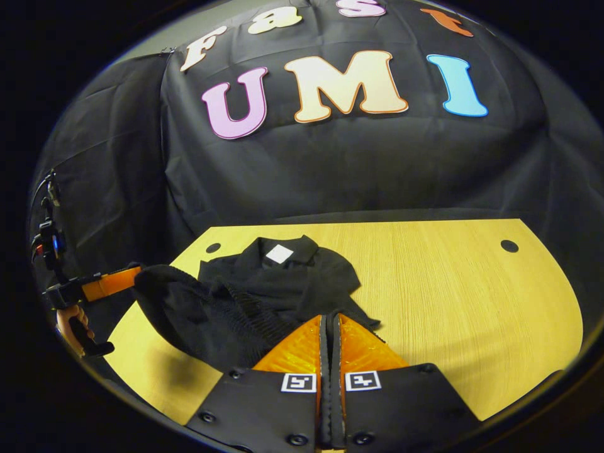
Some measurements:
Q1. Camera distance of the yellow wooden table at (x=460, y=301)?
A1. approximately 24.3 centimeters

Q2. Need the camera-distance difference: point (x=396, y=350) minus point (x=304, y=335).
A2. approximately 10.1 centimeters

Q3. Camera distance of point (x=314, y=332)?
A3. approximately 11.0 centimeters

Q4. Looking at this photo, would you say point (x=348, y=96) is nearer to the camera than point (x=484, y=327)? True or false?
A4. false

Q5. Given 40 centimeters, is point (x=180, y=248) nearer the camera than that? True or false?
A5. false

